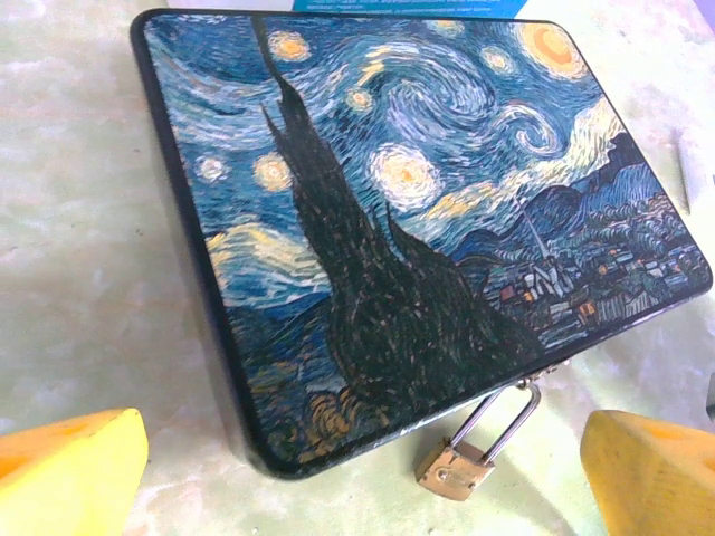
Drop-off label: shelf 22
How far forward, along the gripper's axis, is the painted box @ <391, 223> from the tips of the jaws? Measure in cm. Return JSON.
=> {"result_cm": 8.6}
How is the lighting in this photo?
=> Bright, washed out toward the right
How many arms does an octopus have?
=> Eight
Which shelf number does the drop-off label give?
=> Shelf 22
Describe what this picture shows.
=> A dark-edged box with a swirling night-sky painting on its lid sits on a pale mottled surface, with a brass padlock hanging from its front and two yellow-orange gripper fingers at the bottom corners.
Side offset from my fingertips to the painted box @ <391, 223>? Measure in cm. Return JSON. Count right as positive.
=> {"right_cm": 1.0}
